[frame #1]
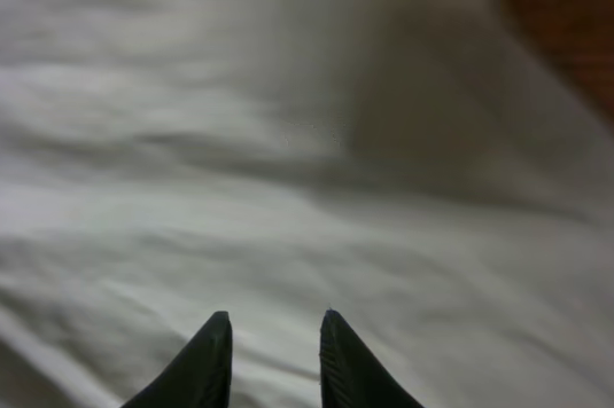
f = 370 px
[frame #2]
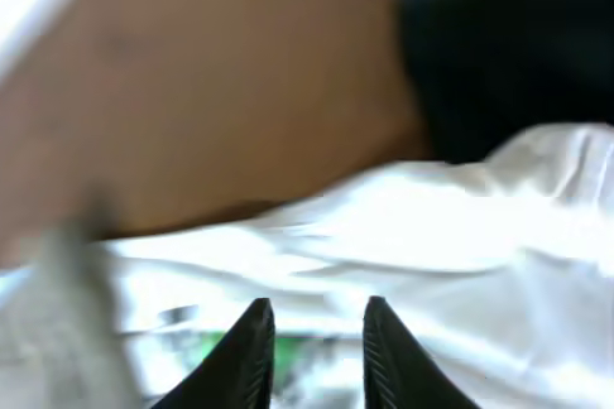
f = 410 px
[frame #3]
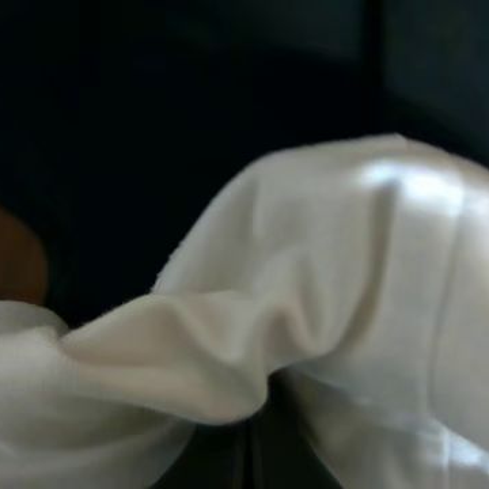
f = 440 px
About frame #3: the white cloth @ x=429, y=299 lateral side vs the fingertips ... Right.
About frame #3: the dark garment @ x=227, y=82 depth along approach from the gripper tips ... 3.5 cm.
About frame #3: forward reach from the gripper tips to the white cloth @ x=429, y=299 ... 1.3 cm.
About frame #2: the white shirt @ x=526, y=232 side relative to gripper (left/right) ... Right.
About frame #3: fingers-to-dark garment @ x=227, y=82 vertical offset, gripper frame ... Up: 6.3 cm.
